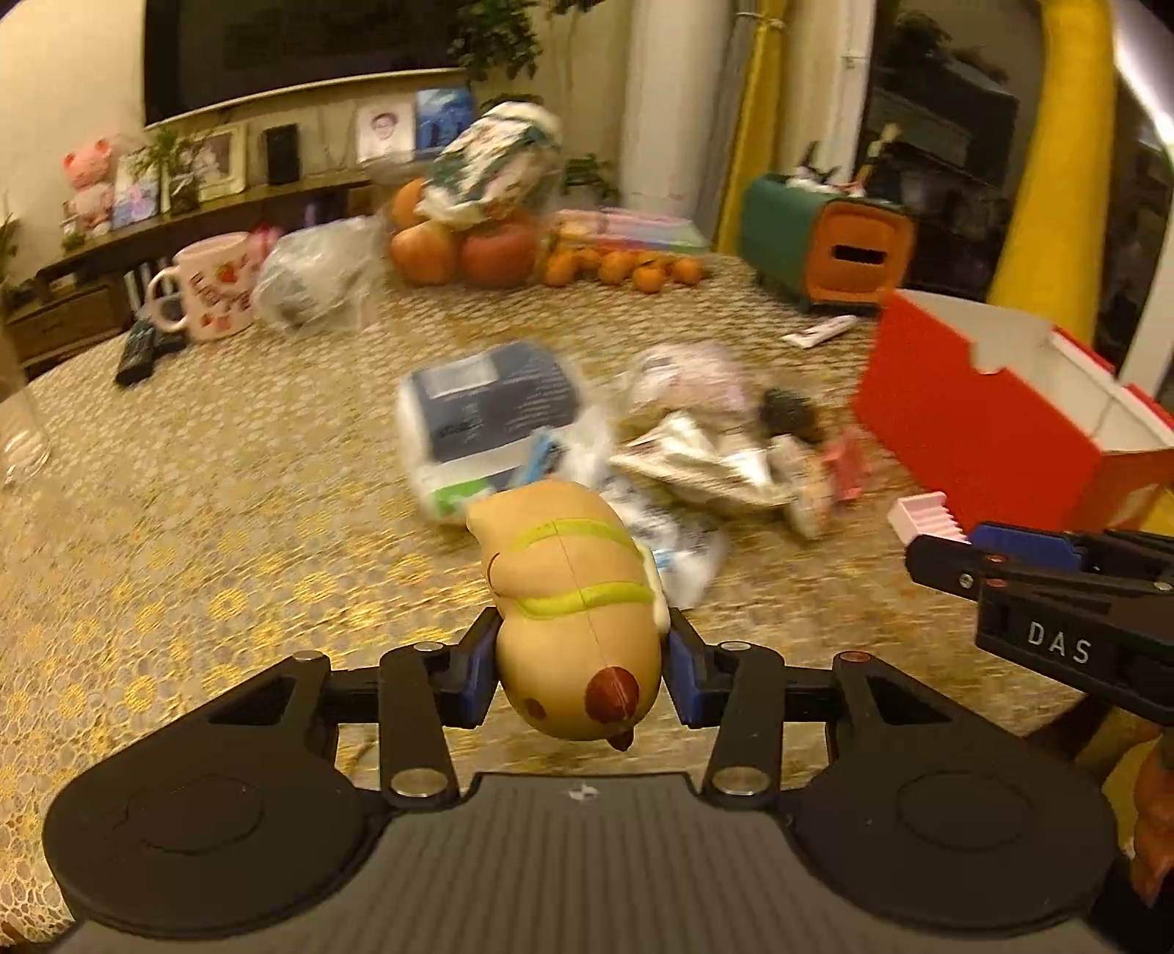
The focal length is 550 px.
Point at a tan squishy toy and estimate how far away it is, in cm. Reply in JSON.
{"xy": [577, 591], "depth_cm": 12.1}
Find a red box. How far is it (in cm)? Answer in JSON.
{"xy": [1004, 415], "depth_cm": 25.9}
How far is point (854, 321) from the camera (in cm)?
55.9
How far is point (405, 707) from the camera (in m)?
0.078
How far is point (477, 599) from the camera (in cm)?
25.0
